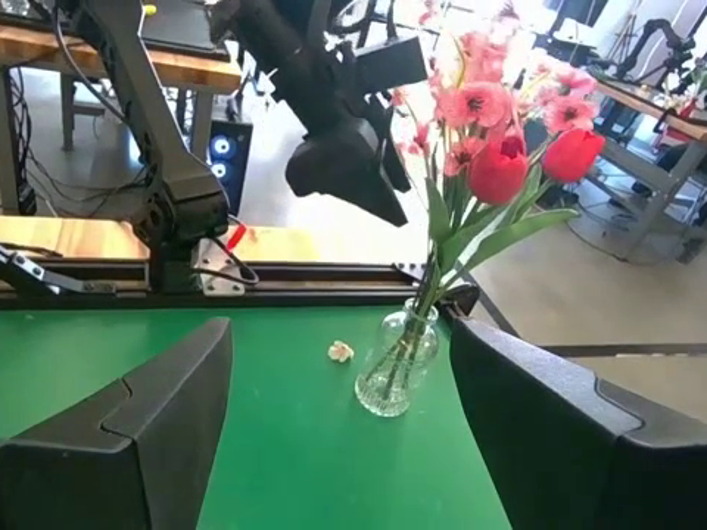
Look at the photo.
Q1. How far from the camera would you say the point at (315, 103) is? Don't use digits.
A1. Three hundred sixty-two millimetres.

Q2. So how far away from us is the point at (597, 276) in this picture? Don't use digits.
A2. Two thousand nine hundred twenty-three millimetres.

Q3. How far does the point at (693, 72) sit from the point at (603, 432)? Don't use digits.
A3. Three thousand nine hundred ninety-one millimetres.

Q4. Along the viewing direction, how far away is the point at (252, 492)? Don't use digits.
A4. Four hundred six millimetres.

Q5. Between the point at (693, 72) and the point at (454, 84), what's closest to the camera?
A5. The point at (454, 84).

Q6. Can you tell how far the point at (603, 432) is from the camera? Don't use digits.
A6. Sixty-five millimetres.

